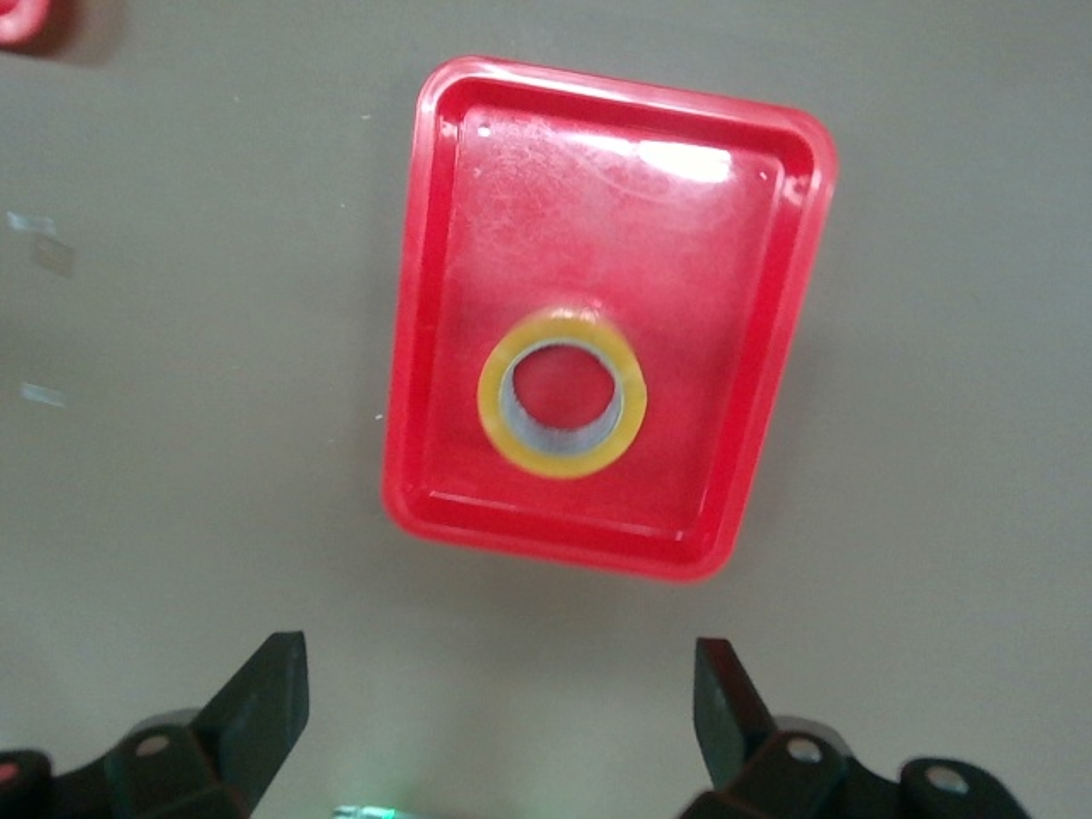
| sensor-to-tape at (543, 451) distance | 19 inches |
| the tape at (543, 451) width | 5 inches |
